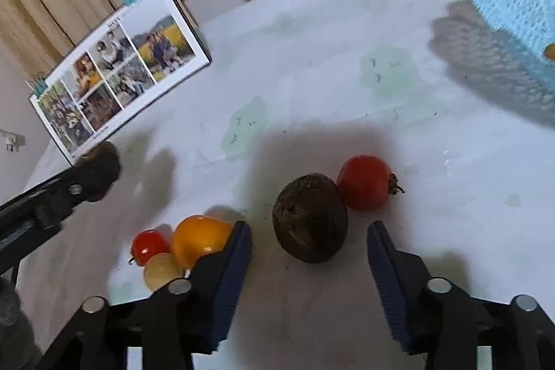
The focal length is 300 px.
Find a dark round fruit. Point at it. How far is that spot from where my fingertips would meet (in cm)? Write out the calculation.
Where the fingertips would meet: at (309, 237), depth: about 12.9 cm
Dark round fruit: at (308, 213), depth: about 13.3 cm
Forward = object depth - fingertip depth = 13.3 - 12.9 = 0.4 cm
Right of the fingertips: about 0.0 cm
Down from the fingertips: about -1.0 cm
Straight-line distance = sqrt(forward^2 + right^2 + down^2) = sqrt(0.4^2 + 0.0^2 + (-1.0)^2) = 1.1 cm
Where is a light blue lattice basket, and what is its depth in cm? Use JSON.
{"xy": [538, 0], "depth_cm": 17.7}
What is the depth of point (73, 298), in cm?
19.5
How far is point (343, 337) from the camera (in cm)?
11.5
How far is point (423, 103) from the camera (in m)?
0.18
